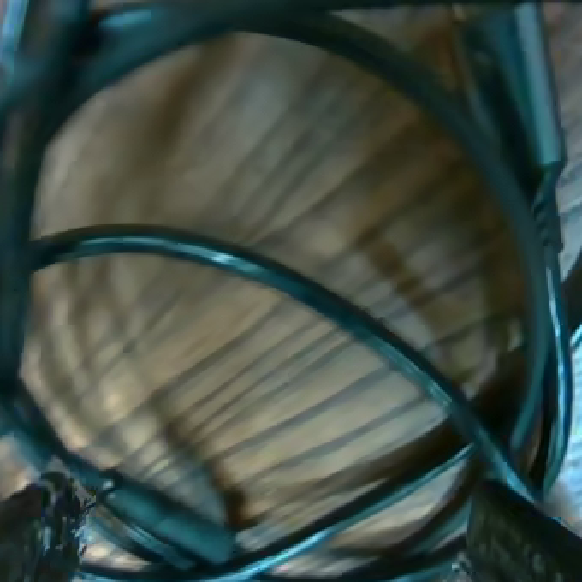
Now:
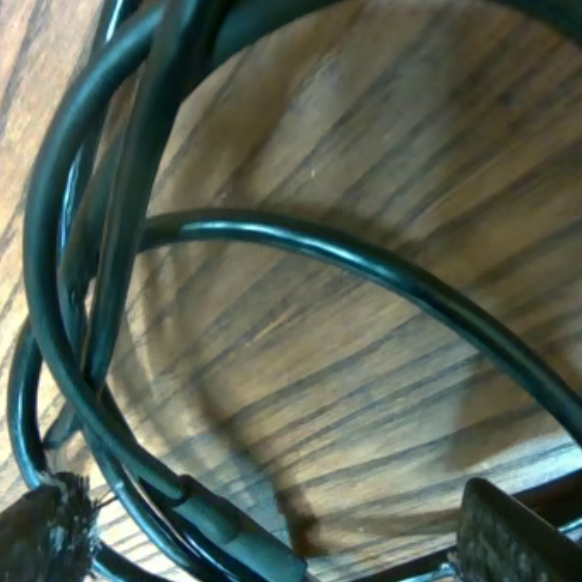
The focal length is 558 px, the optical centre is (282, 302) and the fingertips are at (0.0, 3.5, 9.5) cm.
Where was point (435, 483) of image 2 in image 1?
[324, 443]
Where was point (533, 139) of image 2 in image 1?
[357, 139]
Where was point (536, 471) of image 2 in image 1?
[404, 422]
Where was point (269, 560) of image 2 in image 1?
[199, 533]
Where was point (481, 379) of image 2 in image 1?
[345, 346]
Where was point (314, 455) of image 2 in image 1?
[222, 428]
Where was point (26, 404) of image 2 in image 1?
out of view
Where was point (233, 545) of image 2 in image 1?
[165, 523]
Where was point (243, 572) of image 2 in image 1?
[180, 547]
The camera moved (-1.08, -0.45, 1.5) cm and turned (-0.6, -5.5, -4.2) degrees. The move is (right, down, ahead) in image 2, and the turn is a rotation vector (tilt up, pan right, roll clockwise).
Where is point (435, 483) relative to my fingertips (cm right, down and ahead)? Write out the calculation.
In image 1: (324, 443)
Lens distortion: small
With the camera's turn undone = (324, 443) rotated by (0.6, 5.5, 4.2) degrees = (368, 443)
Shift in x = 368 - 435 = -67 px
Pixels from centre = 368 - 282 = 86 px
Depth = (focal length · move right - pixels from centre · move ahead) / shift = (558 · (-1.08) - 86 · 1.5) / (-67) = (-602.64 - 129) / (-67) = -731.64 / (-67) = 10.9 cm
Right of the camera = (x - centre x) · depth / focal length = (435 - 282) · 10.9 / 558 = 3.0 cm
Down from the camera = (y - centre y) · depth / focal length = (483 - 302) · 10.9 / 558 = 3.5 cm
From the fingertips = (right, down, depth) - fingertips = (3.0, 3.5, 10.9) - (0.0, 3.5, 9.5) = (3.0, 0.0, 1.4) cm
Would the fingertips close on that exact spot? maybe
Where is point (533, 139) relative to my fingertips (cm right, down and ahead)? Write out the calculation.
In image 1: (357, 139)
Lens distortion: small
With the camera's turn undone = (357, 139) rotated by (0.6, 5.5, 4.2) degrees = (425, 138)
Shift in x = 425 - 533 = -108 px
Pixels from centre = 425 - 282 = 143 px
Depth = (focal length · move right - pixels from centre · move ahead) / shift = (558 · (-1.08) - 143 · 1.5) / (-108) = (-602.64 - 214.5) / (-108) = -817.14 / (-108) = 7.6 cm
Right of the camera = (x - centre x) · depth / focal length = (533 - 282) · 7.6 / 558 = 3.4 cm
Down from the camera = (y - centre y) · depth / focal length = (139 - 302) · 7.6 / 558 = -2.2 cm
From the fingertips = (right, down, depth) - fingertips = (3.4, -2.2, 7.6) - (0.0, 3.5, 9.5) = (3.4, -5.7, -1.9) cm
Would the fingertips close on that exact spot? no
